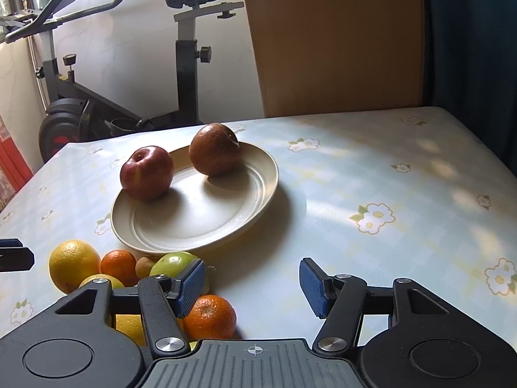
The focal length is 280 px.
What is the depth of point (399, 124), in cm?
39.4
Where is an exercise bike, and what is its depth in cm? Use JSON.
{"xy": [79, 114], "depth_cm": 86.9}
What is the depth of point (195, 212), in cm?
30.2
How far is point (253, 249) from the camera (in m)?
0.25
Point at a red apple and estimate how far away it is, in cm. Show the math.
Position in the image: (146, 175)
Opposite edges: (129, 195), (167, 151)
Apparent span = sqrt((167 - 129)^2 + (195 - 151)^2) = 58 px
Actual span: about 6.8 cm
Depth = focal length * actual span / apparent span = 280 * 6.8 / 58 = 32.8 cm
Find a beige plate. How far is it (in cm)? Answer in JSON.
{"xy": [202, 209], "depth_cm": 30.3}
